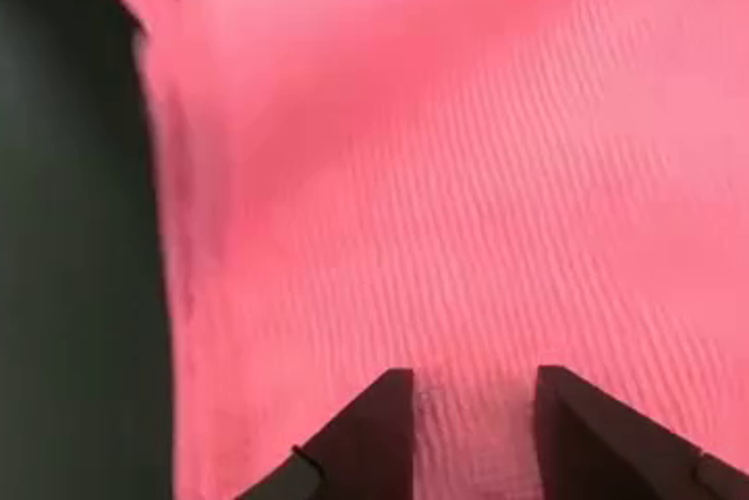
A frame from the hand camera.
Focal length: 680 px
Query: If the gripper moves 9 centimetres in the direction it points, is it still short of the cloth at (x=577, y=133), or not?
Result: no
Query: How far do you have to raise or lower the gripper, in its own frame, to point straight at the cloth (cm)?
Result: up by 3.6 centimetres
Query: I need to center on the cloth. Shift left or right?
Result: right
